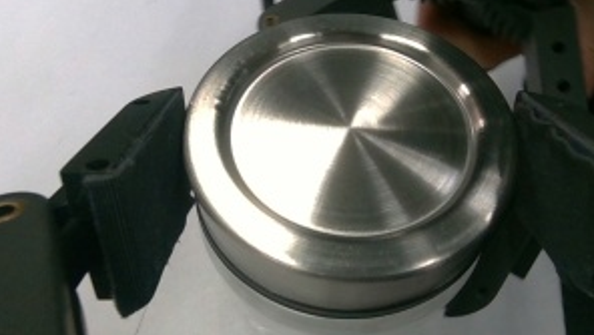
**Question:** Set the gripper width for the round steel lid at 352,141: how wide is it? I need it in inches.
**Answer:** The round steel lid at 352,141: about 2.6 in.

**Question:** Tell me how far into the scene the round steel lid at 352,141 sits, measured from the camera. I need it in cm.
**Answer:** I'd estimate 9.0 cm.

